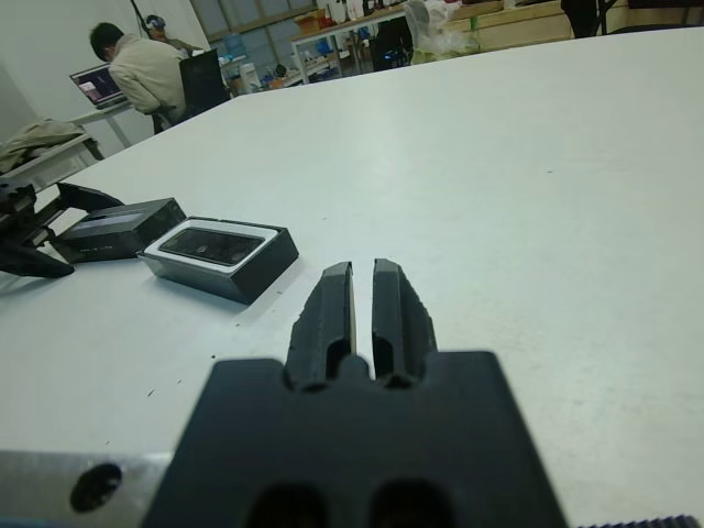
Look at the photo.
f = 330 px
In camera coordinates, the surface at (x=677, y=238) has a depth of 6 inches.
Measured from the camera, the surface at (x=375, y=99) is 19 inches away.
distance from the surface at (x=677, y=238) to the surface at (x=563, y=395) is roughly 4 inches
